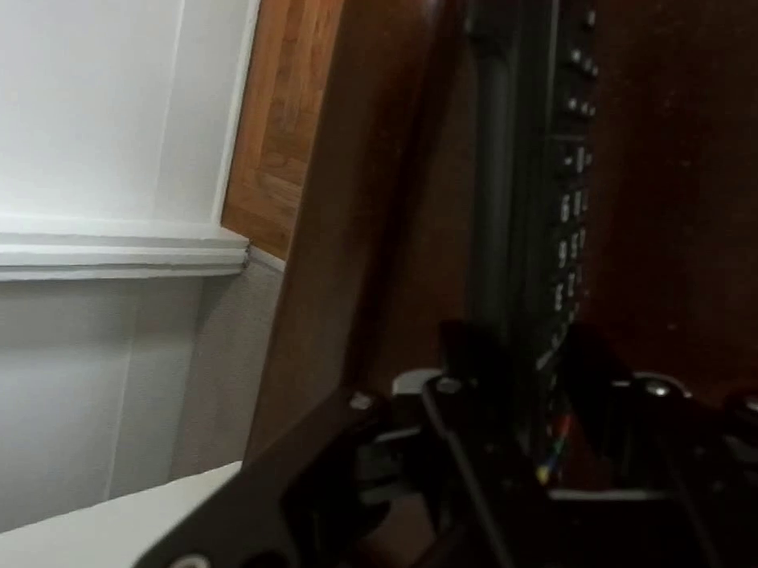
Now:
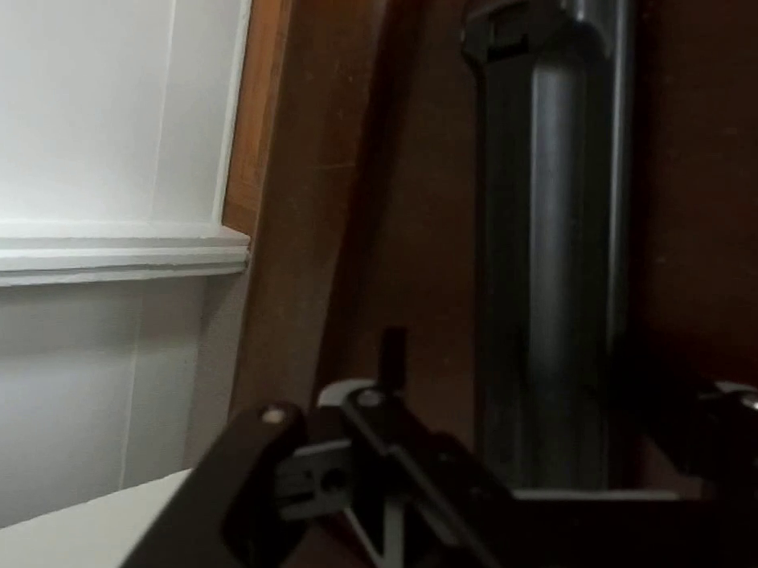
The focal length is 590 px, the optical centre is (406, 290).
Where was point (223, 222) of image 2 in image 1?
[222, 223]
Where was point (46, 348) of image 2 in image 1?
[41, 343]
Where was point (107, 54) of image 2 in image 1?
[115, 54]
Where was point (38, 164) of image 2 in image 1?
[42, 160]
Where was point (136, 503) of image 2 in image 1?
[139, 508]
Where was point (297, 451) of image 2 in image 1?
on the gripper
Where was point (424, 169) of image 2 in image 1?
[448, 214]
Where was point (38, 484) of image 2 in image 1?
[27, 478]
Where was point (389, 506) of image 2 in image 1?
on the gripper
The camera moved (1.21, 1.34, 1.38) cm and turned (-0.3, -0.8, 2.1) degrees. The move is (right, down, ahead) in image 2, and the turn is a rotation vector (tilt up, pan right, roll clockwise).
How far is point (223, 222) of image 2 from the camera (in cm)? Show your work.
Match in image 1: (222, 223)
Lens distortion: small
Corrected for the turn = (222, 223) rotated by (0.3, 0.8, -2.1) degrees = (229, 227)
Parallax in x = 229 - 223 = 6 px, too small to triangulate
Depth by eye ≈ 157.2 cm
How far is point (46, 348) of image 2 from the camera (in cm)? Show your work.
Match in image 1: (41, 343)
Lens distortion: small
Corrected for the turn = (41, 343) rotated by (0.3, 0.8, -2.1) degrees = (55, 353)
Parallax in x = 55 - 46 = 9 px, too small to triangulate
Depth by eye ≈ 124.6 cm
